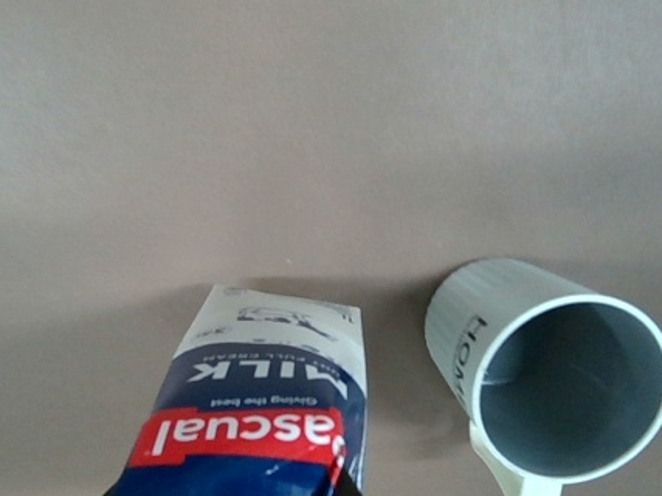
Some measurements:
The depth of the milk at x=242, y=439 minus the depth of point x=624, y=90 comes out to -7.7 inches.
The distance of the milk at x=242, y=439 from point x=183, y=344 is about 3.0 inches.
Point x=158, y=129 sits 12.2 inches from the camera.
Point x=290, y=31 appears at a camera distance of 12.1 inches.
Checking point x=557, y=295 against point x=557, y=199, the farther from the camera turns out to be point x=557, y=199.
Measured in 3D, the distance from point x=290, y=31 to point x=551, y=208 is 6.5 inches.
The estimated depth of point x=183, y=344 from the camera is 8.0 inches.
